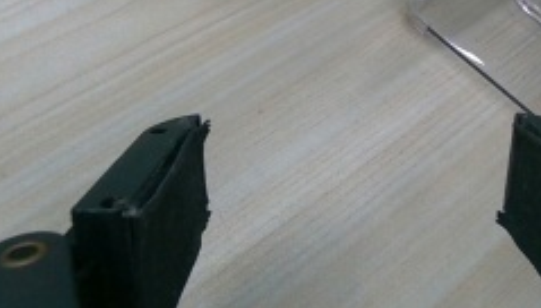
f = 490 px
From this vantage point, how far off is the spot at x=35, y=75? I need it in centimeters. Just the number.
16.3
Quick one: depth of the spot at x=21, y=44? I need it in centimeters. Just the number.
16.9
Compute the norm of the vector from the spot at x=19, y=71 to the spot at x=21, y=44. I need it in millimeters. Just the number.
12
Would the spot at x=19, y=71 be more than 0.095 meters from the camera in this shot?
yep
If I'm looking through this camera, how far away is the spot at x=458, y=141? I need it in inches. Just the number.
6.0
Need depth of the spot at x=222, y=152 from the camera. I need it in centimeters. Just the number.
15.0
